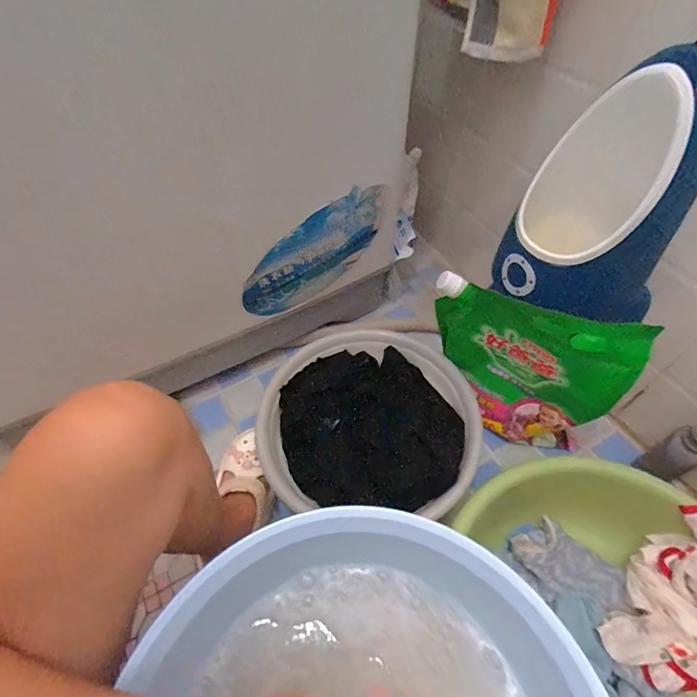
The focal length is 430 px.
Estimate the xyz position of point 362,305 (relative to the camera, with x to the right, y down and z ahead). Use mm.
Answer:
(30, -95, 927)

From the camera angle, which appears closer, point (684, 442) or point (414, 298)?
point (684, 442)

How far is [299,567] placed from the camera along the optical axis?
456 millimetres

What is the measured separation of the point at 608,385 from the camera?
574 mm

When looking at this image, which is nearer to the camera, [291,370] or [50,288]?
[50,288]

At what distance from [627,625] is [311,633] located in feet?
1.380

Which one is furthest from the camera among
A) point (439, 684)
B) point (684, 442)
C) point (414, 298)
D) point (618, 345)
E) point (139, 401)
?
point (414, 298)

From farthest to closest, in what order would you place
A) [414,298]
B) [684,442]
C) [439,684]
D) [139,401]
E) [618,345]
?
1. [414,298]
2. [684,442]
3. [618,345]
4. [439,684]
5. [139,401]

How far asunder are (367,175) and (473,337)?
0.300m

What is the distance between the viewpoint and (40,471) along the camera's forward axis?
310 mm

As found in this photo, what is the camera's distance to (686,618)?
1.749 feet

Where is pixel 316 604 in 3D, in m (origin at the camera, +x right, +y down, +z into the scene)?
(-0.033, 0.265, 0.439)

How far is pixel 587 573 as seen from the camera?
606mm

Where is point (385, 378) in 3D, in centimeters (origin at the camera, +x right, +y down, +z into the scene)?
(6.7, 5.5, 76.9)

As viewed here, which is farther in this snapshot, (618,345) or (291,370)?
(291,370)

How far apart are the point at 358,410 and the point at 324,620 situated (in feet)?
1.191

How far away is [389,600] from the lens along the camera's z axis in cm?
44.1

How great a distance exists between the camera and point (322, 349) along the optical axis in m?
0.768

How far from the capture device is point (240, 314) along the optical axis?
72.2 centimetres

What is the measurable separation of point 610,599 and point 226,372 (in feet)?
2.427

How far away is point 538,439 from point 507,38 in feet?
2.045

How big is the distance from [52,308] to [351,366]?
46.1cm

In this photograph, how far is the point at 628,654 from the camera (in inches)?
20.97
